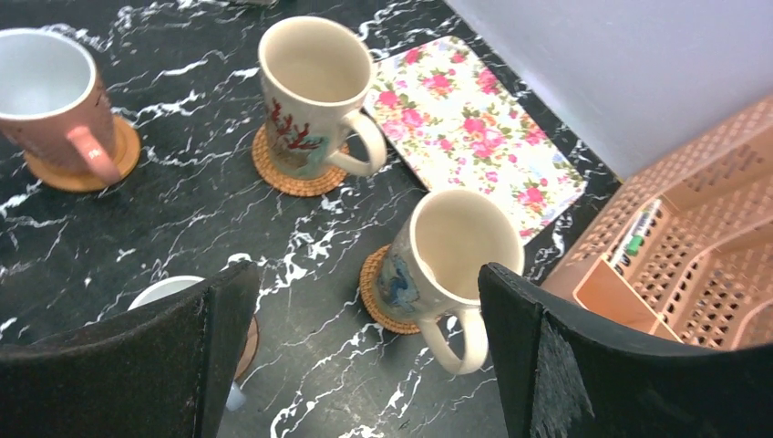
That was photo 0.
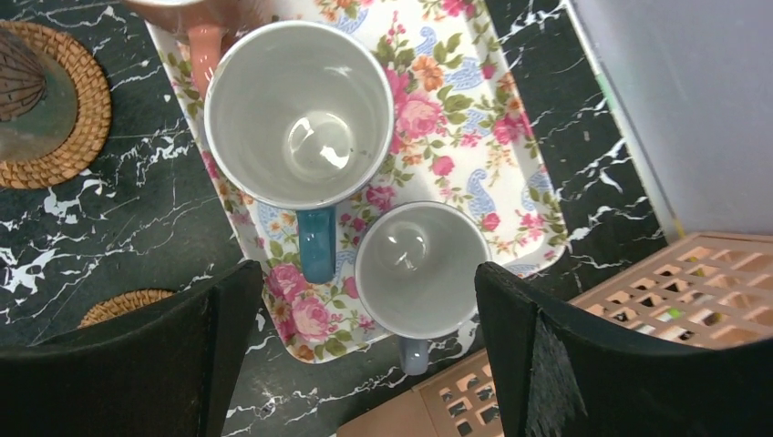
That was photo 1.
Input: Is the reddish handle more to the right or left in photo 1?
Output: Left
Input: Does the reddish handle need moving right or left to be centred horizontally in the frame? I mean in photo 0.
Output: Right
